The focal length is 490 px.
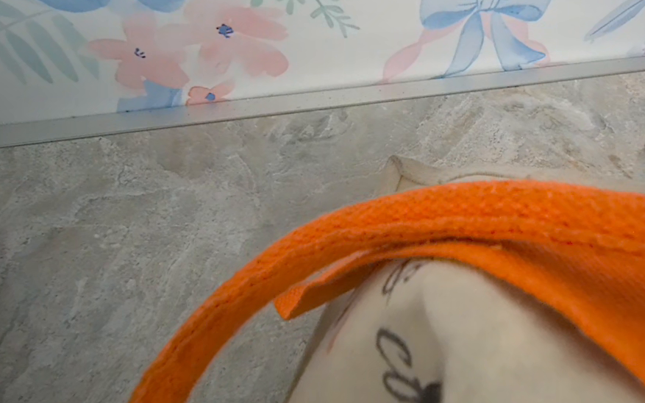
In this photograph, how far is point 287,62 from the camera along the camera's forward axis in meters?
0.455

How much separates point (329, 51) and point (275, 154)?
0.332ft

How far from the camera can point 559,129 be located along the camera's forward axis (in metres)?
0.435

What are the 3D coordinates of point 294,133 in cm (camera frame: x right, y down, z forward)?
(-2.1, -5.6, 43.8)

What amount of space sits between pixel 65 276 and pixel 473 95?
13.43 inches

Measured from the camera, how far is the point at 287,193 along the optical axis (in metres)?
0.409

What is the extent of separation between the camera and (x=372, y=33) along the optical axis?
44.0 cm

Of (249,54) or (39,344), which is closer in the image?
(39,344)

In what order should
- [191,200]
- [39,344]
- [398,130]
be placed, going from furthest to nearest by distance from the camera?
[398,130] → [191,200] → [39,344]

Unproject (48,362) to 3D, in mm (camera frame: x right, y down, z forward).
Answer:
(-153, 84, 359)

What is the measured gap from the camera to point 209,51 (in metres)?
0.436

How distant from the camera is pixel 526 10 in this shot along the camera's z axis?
1.441 feet

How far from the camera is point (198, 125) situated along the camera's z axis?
17.57 inches

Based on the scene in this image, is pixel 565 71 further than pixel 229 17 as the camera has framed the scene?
Yes

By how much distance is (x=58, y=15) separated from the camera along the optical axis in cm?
39.8

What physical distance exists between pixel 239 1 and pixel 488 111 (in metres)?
0.236

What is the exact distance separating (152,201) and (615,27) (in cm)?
47.3

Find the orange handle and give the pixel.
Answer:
(519, 224)
